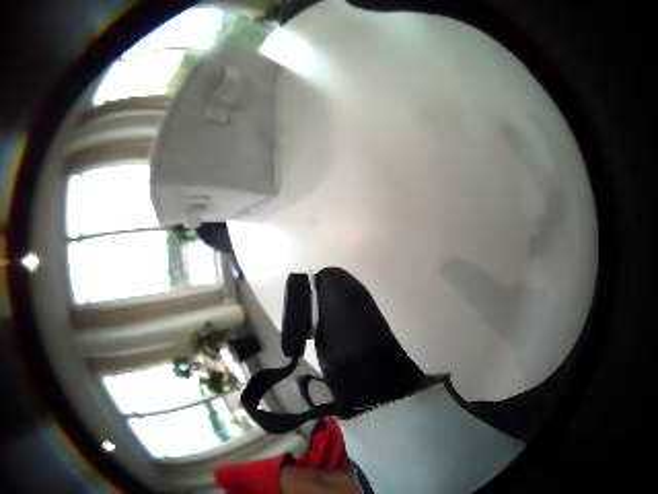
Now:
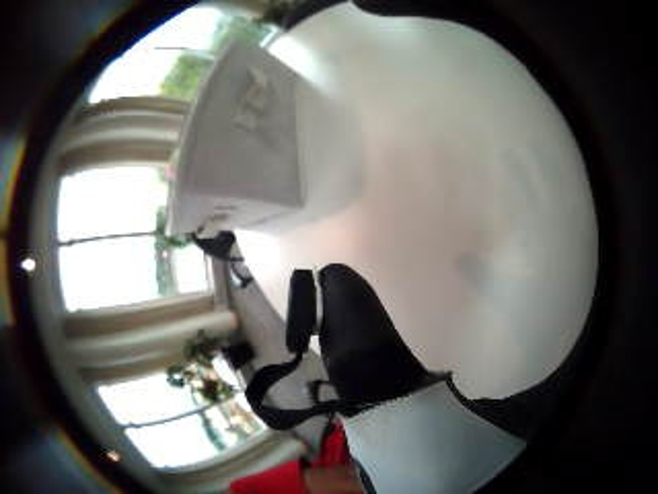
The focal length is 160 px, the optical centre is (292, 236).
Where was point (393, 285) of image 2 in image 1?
[362, 277]
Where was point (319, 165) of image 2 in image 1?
[293, 151]
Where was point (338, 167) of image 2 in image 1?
[308, 151]
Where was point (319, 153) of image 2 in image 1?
[293, 139]
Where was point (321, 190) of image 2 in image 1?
[293, 176]
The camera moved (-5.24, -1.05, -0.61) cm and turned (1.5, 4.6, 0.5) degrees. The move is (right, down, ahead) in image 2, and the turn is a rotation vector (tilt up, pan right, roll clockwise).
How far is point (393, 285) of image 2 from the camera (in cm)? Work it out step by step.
Same point in image 1: (362, 277)
Lens distortion: too large to triangulate
Estimated depth ≈ 14.3 cm
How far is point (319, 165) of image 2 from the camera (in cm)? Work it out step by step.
Same point in image 1: (293, 151)
Lens distortion: too large to triangulate
Estimated depth ≈ 20.1 cm
